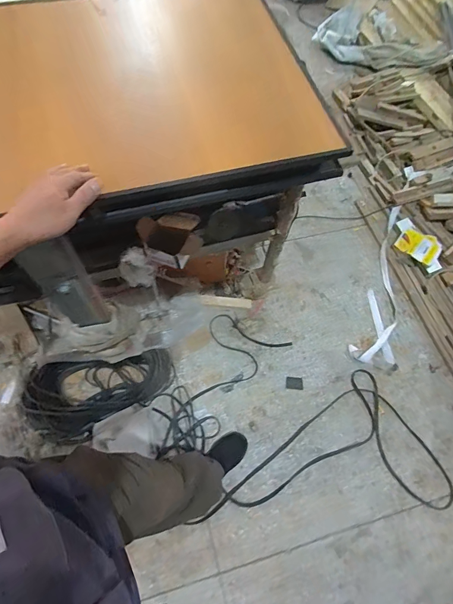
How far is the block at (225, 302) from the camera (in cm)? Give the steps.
Edges: (199, 300), (252, 304)
Physical size ≈ 23.9 cm
Size in the image = √((252 − 199)² + (304 − 300)²) = 53 px
Focal length ≈ 340 px
Distance = focal length × physical size / size in the image = 340 × 23.9 / 53 = 153.3 cm
